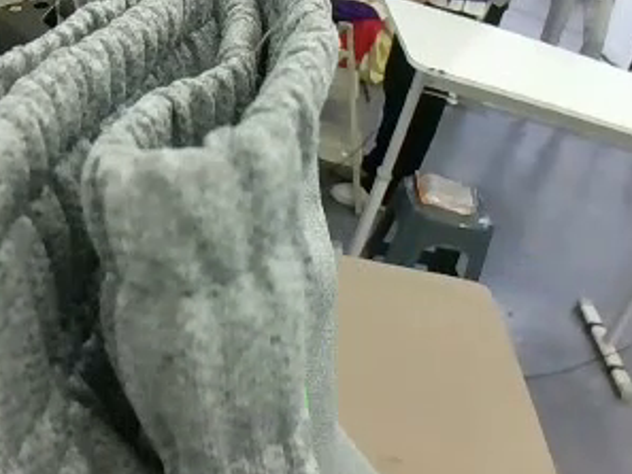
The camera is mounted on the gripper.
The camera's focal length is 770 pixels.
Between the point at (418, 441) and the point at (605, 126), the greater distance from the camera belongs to the point at (605, 126).
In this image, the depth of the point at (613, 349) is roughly 2.45 m.
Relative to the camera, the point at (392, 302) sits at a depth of 0.88 m.
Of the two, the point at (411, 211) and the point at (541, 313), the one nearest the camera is the point at (411, 211).
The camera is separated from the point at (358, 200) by 2.76 m.
